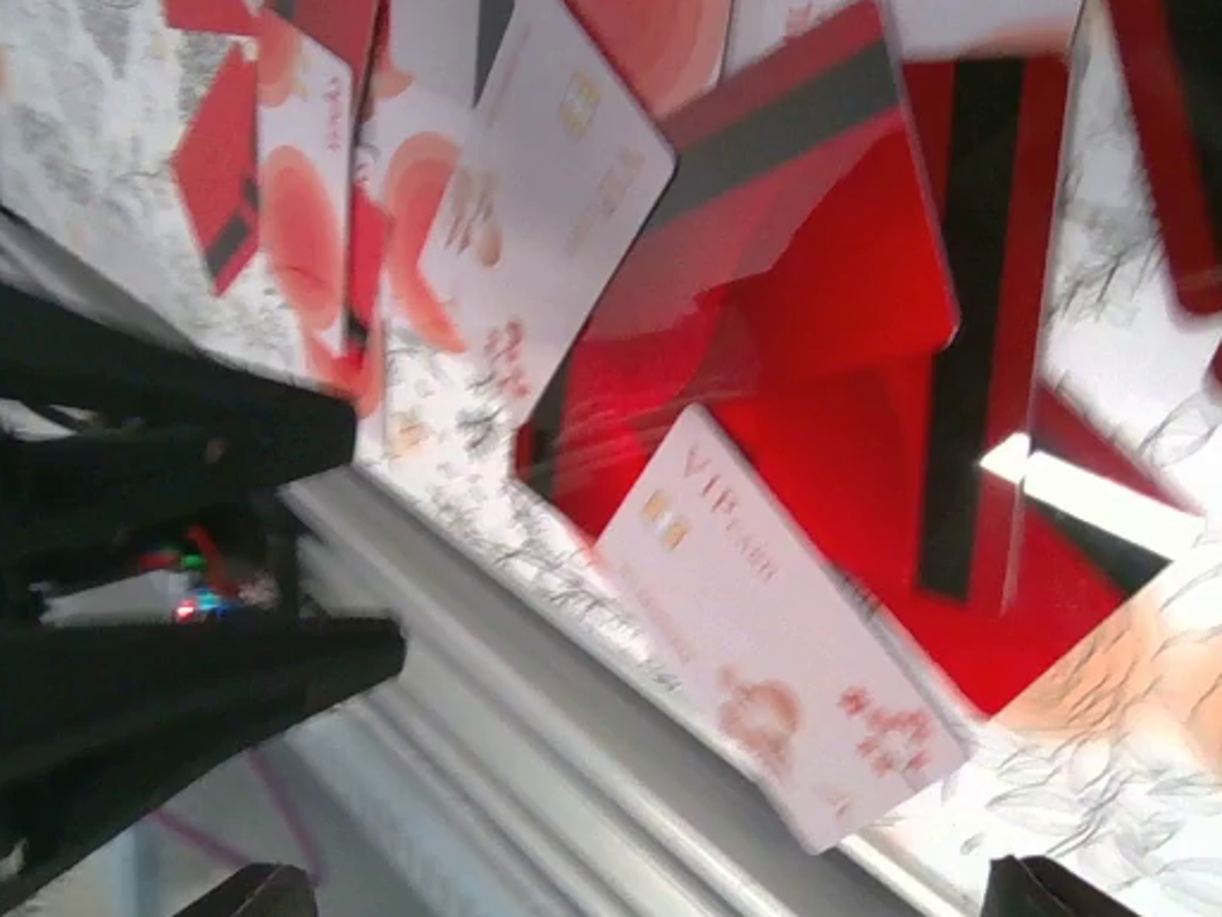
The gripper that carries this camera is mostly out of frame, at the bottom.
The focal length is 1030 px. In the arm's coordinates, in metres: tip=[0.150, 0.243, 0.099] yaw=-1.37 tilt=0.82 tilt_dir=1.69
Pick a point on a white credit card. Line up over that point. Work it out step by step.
White credit card: pixel (1018, 22)
Spot straight below the gripper: (1128, 606)
Error right in the image ≈ -0.026 m
Error up in the image ≈ 0.081 m
Image right, in the arm's axes = (cos(yaw), sin(yaw)) = (cos(-1.37), sin(-1.37)) = (0.199, -0.980)
Image up, in the arm's axes = (-sin(yaw), cos(yaw)) = (0.980, 0.199)
Move = error right × image right + error up × image up = -0.026 × (0.199, -0.980) + 0.081 × (0.980, 0.199) = (0.074, 0.042) m
Target = tip + move = (0.150, 0.243) + (0.074, 0.042) = (0.224, 0.285) m
Distance to move = √(0.074² + 0.042²) = 0.085 m
Lined up to begin with (within 0.02 m)? 0.085 ≥ 0.02, so no
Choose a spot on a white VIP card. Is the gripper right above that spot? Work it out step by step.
White VIP card: pixel (787, 670)
Spot straight below the gripper: (1128, 606)
Error right in the image ≈ -0.065 m
Error up in the image ≈ -0.036 m
Image right, in the arm's axes = (cos(yaw), sin(yaw)) = (cos(-1.37), sin(-1.37)) = (0.199, -0.980)
Image up, in the arm's axes = (-sin(yaw), cos(yaw)) = (0.980, 0.199)
Move = error right × image right + error up × image up = -0.065 × (0.199, -0.980) + (-0.036) × (0.980, 0.199) = (-0.048, 0.057) m
Target = tip + move = (0.150, 0.243) + (-0.048, 0.057) = (0.102, 0.300) m
Distance to move = √((-0.048)² + 0.057²) = 0.075 m
Lined up (within 0.02 m)? 0.075 ≥ 0.02, so no
